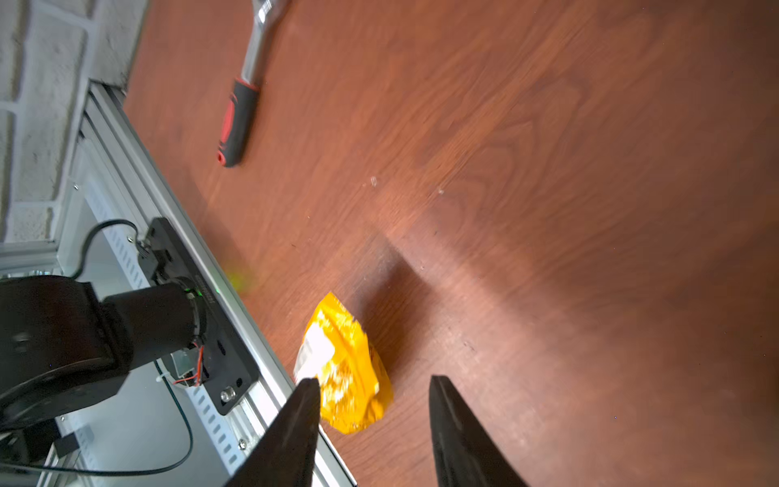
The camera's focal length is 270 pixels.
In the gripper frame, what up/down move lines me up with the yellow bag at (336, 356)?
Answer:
0.022 metres down.
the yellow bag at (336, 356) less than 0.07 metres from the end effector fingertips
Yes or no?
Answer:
Yes.
